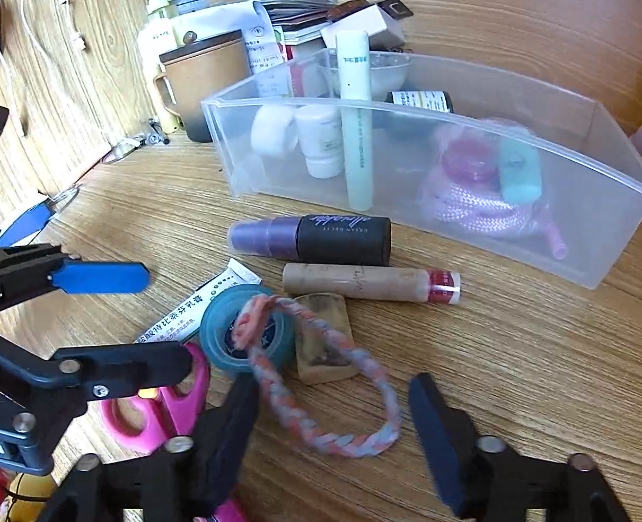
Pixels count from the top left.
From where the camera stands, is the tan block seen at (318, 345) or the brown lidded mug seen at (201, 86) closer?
the tan block
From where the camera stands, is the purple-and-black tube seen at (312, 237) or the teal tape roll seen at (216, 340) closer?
the teal tape roll
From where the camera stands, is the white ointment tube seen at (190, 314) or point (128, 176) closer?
the white ointment tube seen at (190, 314)
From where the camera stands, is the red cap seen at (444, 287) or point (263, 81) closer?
the red cap seen at (444, 287)
